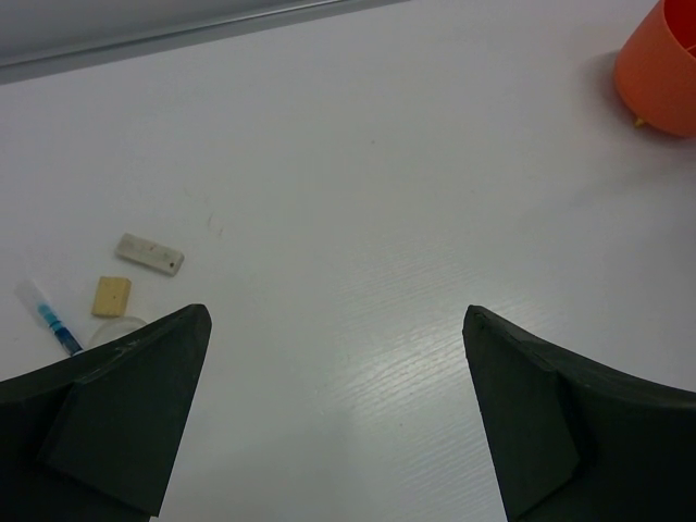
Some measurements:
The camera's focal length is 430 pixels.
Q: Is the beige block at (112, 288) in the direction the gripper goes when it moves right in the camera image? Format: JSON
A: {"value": "no"}
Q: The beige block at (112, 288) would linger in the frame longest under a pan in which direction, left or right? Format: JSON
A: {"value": "left"}
